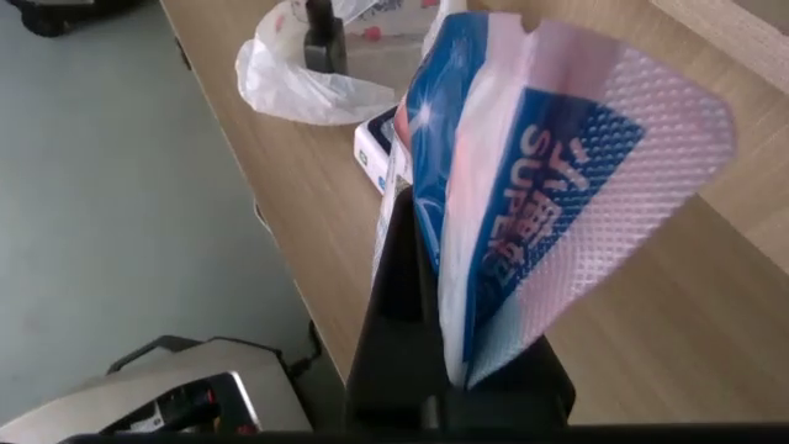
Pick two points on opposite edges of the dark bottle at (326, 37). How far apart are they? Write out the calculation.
True size ≈ 4.9 cm
Opposite edges: (304, 39), (343, 36)
Apparent size = √((343 - 304)² + (39 - 36)²) = 39 px
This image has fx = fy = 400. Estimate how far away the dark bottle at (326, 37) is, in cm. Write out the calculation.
Depth = focal length · true size / apparent size = 400 · 4.9 / 39 = 50.3 cm
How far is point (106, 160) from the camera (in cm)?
141.6
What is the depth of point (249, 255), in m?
1.242
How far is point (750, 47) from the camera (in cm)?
24.5
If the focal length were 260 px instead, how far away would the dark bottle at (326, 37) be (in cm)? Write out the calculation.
Depth = focal length · true size / apparent size = 260 · 4.9 / 39 = 32.7 cm
